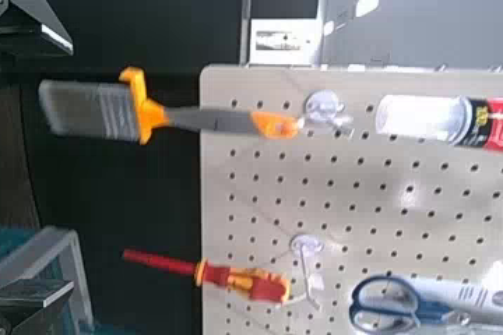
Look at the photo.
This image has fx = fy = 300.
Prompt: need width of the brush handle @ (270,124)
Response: 1.9 centimeters.

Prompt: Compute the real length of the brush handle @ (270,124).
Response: 11.7 centimeters.

